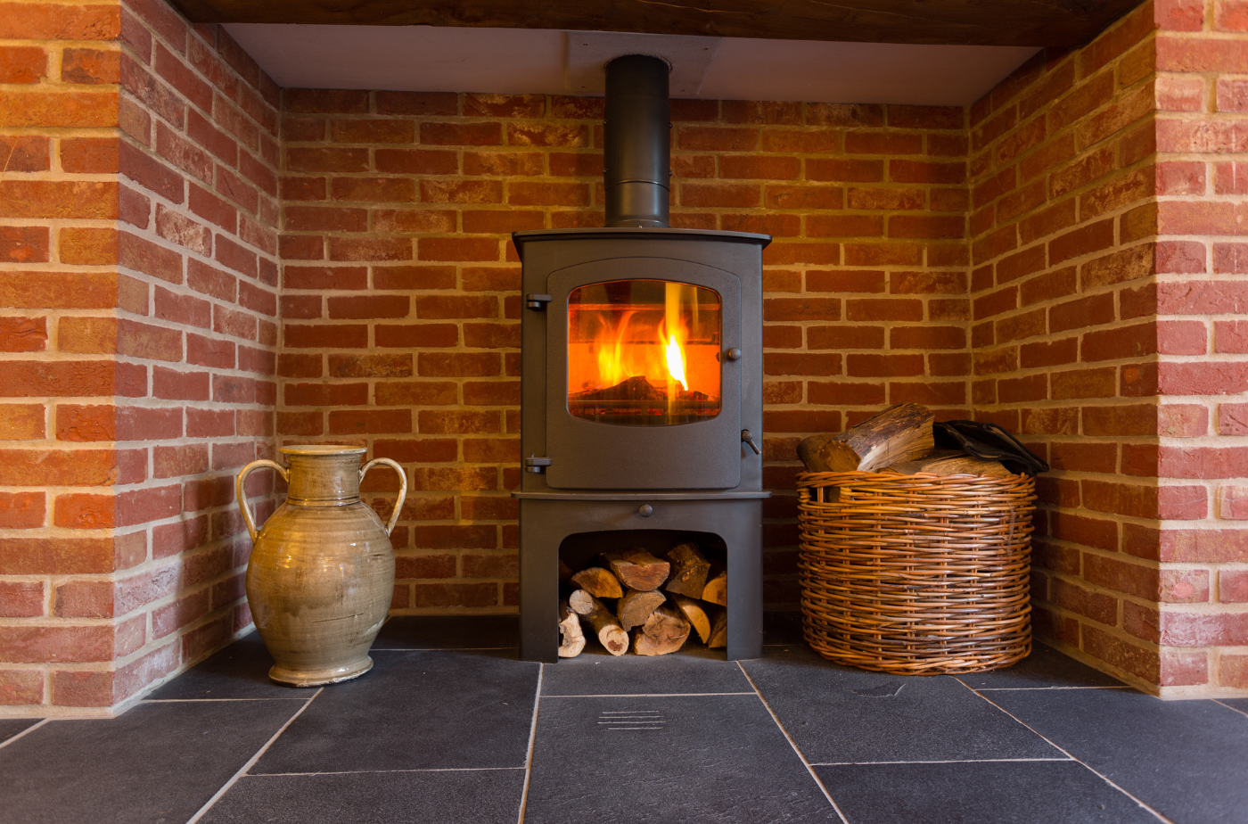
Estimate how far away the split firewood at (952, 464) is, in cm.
174.2
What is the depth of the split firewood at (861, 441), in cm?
181.6
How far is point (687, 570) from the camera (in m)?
1.869
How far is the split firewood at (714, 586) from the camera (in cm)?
185.8
